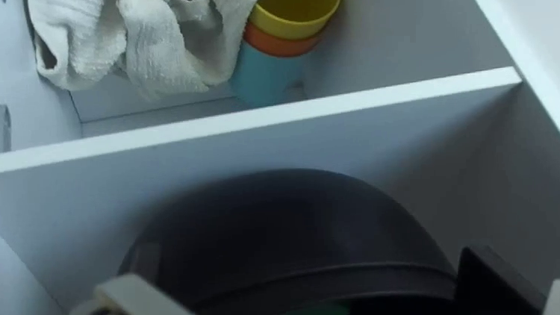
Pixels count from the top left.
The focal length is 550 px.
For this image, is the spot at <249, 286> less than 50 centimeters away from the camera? Yes
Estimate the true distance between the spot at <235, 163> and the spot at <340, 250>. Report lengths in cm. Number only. 6.2
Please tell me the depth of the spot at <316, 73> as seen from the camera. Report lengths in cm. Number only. 50.1
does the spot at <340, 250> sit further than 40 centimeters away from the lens No
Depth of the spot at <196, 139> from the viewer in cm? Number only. 22.2
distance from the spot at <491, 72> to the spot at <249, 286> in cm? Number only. 14.8
